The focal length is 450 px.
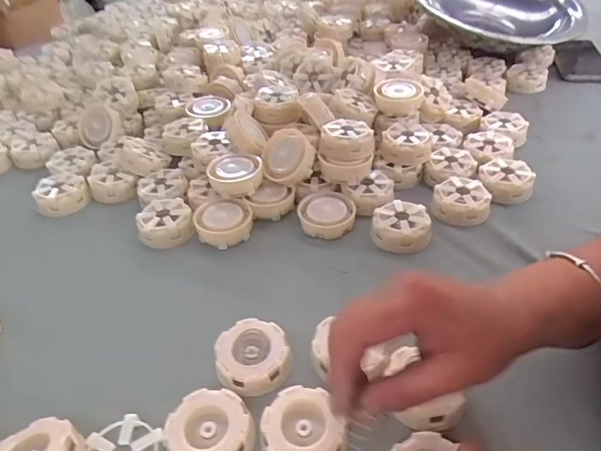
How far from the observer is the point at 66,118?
2.195 feet

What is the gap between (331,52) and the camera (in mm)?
715

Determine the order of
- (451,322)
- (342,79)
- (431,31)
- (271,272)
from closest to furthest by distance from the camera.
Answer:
(451,322)
(271,272)
(342,79)
(431,31)

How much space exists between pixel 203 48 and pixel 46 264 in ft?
1.336

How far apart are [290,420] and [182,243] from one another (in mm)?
238

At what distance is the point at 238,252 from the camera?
1.606 ft

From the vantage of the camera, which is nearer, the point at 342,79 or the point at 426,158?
the point at 426,158

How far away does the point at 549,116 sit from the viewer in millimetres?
625

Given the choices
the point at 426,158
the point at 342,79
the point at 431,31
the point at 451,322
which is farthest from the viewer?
the point at 431,31

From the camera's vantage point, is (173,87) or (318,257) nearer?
(318,257)

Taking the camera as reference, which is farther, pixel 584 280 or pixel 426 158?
pixel 426 158

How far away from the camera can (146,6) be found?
975 millimetres

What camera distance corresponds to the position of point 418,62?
70.5 centimetres

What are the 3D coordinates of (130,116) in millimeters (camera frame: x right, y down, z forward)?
(-242, -155, 647)

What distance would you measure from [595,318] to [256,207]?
33.1cm

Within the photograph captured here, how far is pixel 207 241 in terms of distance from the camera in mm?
489

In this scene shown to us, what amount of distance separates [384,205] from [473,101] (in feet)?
0.825

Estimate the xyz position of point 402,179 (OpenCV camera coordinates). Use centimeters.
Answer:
(12.3, -5.5, 54.6)

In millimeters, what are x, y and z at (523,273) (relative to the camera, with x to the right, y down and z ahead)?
(155, 33, 315)

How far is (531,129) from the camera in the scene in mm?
598

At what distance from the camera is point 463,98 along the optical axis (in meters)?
0.639

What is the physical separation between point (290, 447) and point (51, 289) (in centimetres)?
32.8

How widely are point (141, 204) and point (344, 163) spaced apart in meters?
0.242
